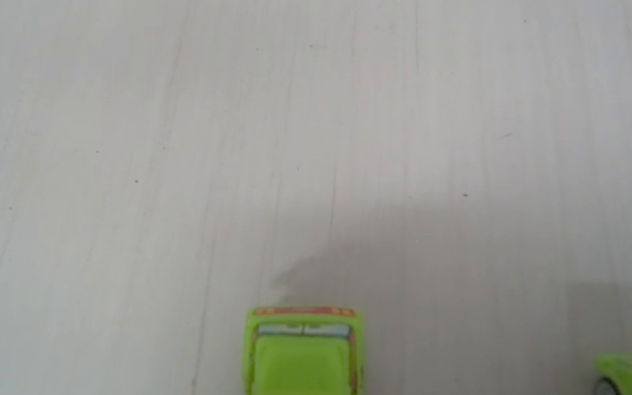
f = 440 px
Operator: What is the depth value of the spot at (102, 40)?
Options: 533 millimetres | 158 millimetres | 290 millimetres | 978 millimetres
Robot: 158 millimetres
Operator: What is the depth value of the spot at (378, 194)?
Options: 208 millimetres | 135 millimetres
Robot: 135 millimetres
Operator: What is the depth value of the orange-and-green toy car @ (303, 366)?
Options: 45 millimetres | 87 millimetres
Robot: 87 millimetres
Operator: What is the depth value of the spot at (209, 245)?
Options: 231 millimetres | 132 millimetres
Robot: 132 millimetres
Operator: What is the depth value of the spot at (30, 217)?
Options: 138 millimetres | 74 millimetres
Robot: 138 millimetres
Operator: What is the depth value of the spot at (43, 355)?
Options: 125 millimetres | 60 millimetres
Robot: 125 millimetres
